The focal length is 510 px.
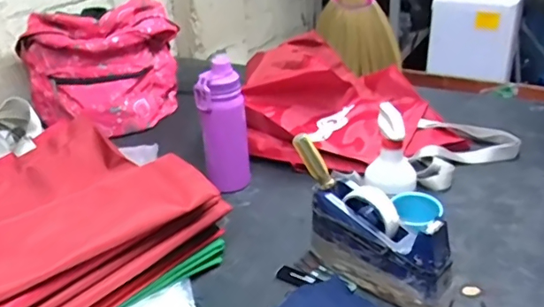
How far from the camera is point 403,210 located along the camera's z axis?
747mm

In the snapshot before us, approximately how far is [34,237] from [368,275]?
0.41 metres

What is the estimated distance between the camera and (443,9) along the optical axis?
1.83 meters

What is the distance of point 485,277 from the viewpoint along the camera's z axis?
678 millimetres

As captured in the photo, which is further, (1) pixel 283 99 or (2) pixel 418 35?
(2) pixel 418 35

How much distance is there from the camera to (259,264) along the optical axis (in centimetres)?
75.0

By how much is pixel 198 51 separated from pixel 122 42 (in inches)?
25.66

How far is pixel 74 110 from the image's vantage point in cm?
110.9

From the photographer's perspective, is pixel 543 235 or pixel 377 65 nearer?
pixel 543 235

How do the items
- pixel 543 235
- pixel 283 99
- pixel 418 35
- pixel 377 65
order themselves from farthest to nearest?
pixel 418 35, pixel 377 65, pixel 283 99, pixel 543 235

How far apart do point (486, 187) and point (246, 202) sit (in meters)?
0.43

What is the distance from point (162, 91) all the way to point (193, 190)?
595 mm

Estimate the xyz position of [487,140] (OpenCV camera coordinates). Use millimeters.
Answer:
(443, -27, 1026)

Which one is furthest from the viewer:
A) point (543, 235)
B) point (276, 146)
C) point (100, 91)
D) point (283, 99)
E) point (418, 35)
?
point (418, 35)

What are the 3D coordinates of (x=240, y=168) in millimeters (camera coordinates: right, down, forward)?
(-56, 27, 902)

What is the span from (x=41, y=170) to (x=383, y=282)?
21.39 inches

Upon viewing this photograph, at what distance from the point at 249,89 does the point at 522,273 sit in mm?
729

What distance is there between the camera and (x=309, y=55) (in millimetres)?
1183

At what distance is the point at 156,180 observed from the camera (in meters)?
0.69

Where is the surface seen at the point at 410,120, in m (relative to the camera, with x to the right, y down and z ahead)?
(0.308, -0.073, 1.114)

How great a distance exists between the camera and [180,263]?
2.322 ft

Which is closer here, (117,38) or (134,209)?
(134,209)

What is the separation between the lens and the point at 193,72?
1.75 metres
